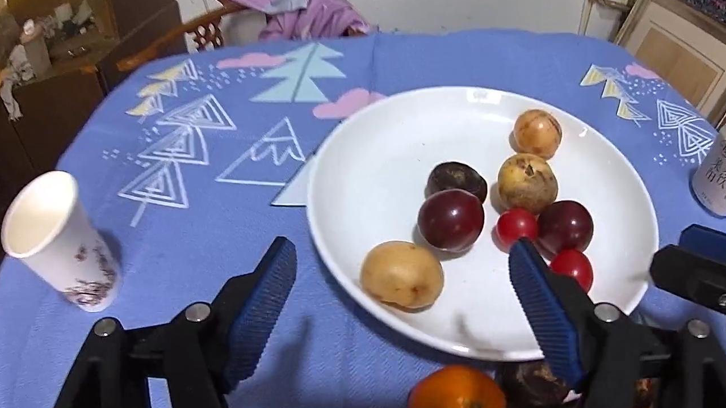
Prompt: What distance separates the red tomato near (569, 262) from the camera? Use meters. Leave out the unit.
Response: 0.180

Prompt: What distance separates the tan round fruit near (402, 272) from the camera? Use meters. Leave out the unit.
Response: 0.167

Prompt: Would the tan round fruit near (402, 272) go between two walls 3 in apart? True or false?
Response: True

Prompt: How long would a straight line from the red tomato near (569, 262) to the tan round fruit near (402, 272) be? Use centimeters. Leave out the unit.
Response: 9.9

